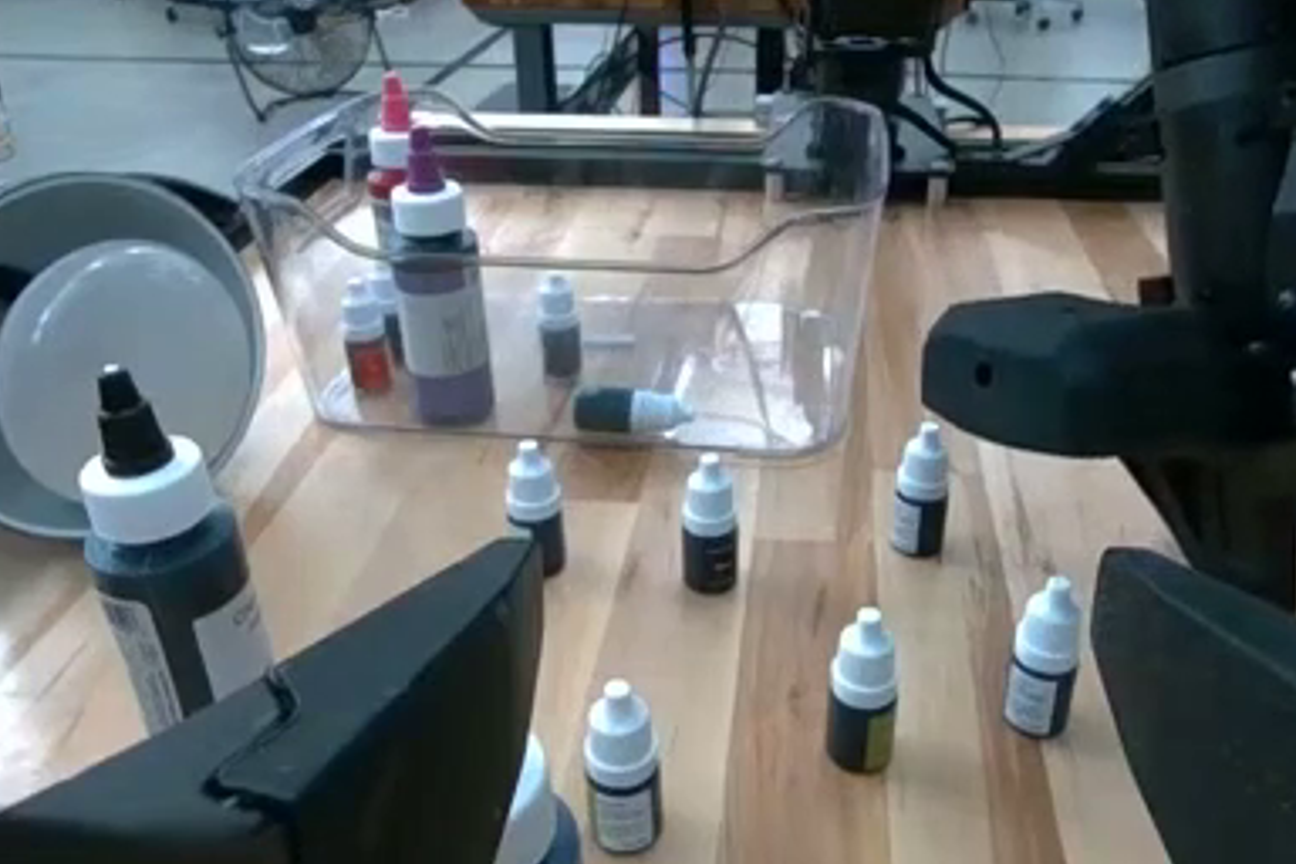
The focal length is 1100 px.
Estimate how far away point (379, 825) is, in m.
0.07
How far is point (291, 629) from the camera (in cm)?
35.4
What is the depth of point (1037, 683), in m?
0.30
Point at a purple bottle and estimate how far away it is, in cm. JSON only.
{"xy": [437, 281], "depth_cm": 43.1}
